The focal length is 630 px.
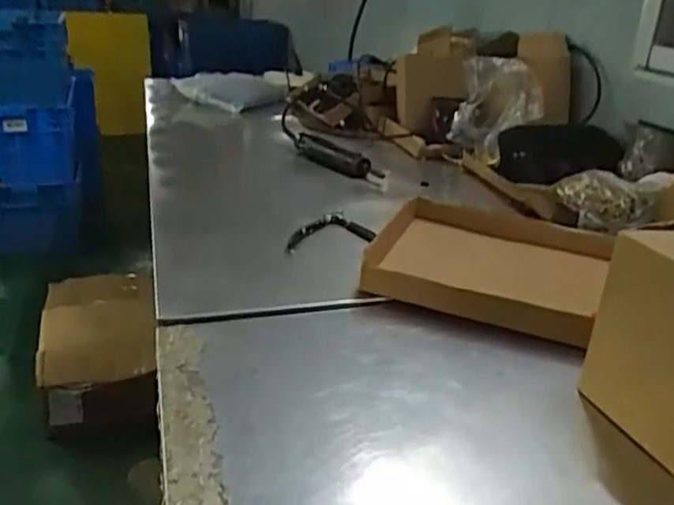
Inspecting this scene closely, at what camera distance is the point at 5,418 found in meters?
1.600

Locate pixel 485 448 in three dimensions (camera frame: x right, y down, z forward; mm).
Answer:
(112, 147, 470)

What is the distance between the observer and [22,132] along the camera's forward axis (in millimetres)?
2237

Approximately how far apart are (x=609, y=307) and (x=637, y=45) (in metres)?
0.763

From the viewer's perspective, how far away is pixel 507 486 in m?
0.435

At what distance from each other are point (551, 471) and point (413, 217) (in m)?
0.430

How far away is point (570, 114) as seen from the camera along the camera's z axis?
1.178 m

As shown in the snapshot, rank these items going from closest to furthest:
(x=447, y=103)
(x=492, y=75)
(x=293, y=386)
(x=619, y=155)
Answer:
(x=293, y=386)
(x=619, y=155)
(x=492, y=75)
(x=447, y=103)

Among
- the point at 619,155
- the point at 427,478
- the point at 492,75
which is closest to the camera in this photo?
the point at 427,478

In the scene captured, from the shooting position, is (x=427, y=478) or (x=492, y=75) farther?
(x=492, y=75)

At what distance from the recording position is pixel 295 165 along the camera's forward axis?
1.227 meters

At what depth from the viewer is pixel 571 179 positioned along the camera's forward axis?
0.919 metres

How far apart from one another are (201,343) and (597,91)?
0.936 metres

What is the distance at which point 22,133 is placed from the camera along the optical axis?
87.68 inches

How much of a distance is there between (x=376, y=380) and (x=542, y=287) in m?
0.371

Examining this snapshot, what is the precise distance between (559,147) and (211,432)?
0.734m

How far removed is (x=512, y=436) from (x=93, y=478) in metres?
1.338

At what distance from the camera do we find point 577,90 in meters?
1.153

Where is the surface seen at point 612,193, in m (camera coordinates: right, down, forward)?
(0.379, -0.081, 0.863)

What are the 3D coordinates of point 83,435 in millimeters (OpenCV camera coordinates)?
(-639, 462, 1576)

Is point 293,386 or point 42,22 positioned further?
point 42,22

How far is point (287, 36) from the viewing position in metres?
2.808

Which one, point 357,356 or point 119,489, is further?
point 119,489
